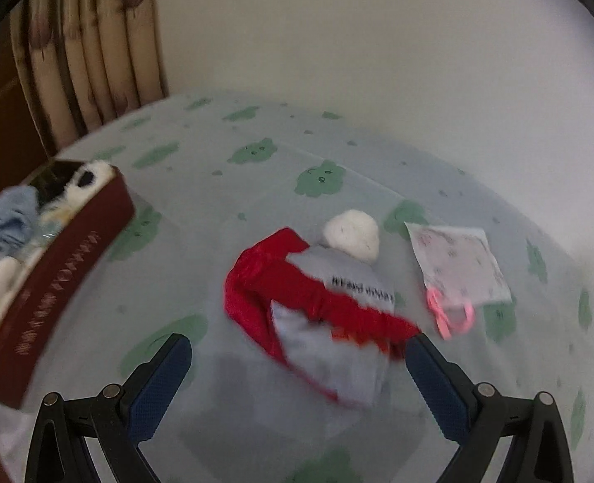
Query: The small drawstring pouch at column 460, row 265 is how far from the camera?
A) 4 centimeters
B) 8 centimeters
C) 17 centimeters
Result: C) 17 centimeters
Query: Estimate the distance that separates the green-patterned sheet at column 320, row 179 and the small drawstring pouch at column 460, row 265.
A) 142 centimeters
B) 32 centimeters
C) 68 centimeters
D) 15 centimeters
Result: D) 15 centimeters
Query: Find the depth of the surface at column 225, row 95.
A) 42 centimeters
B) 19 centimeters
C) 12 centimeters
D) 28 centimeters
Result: A) 42 centimeters
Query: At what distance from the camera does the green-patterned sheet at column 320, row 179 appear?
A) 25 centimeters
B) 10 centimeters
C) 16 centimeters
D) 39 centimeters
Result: A) 25 centimeters
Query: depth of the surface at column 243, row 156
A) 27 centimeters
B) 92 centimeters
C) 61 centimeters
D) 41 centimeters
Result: A) 27 centimeters
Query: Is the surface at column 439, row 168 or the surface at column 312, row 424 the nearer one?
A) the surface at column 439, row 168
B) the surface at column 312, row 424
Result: B) the surface at column 312, row 424
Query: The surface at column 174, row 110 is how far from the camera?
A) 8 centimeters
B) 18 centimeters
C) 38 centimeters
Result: C) 38 centimeters
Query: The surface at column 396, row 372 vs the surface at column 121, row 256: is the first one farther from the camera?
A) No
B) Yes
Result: A) No
